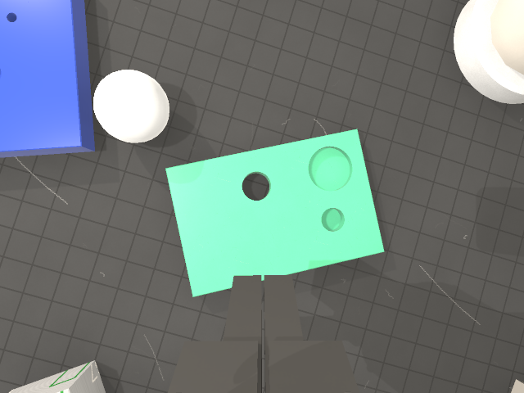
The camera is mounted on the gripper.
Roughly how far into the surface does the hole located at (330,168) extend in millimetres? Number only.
5
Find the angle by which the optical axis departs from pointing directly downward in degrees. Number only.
4
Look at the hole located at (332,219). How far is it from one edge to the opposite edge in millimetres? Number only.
16
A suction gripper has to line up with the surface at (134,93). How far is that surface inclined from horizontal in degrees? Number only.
22
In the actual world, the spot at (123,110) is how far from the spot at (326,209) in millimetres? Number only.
136
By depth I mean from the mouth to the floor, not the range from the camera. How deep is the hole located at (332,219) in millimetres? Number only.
8
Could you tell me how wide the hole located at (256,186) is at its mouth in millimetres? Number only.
19
